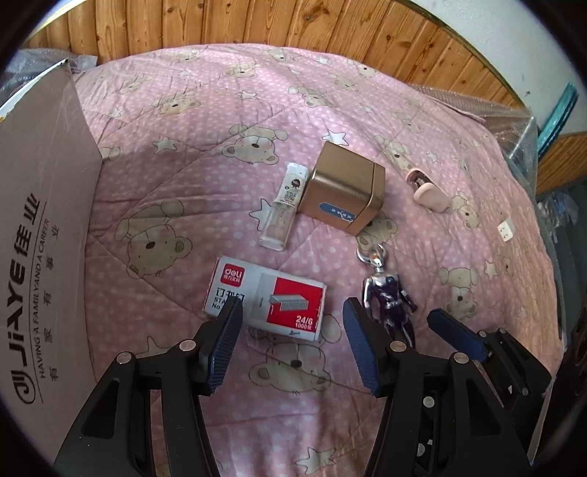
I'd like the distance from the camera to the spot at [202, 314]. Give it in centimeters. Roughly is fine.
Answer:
I'd say 13 centimeters.
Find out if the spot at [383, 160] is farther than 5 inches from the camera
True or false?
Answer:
True
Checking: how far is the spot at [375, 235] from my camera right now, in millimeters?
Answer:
Looks like 184 millimeters.
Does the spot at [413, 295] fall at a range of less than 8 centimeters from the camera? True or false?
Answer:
False
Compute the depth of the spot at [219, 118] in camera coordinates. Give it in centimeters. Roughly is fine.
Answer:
Maybe 21 centimeters.
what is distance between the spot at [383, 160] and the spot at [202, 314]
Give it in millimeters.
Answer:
Estimated: 222 millimeters.
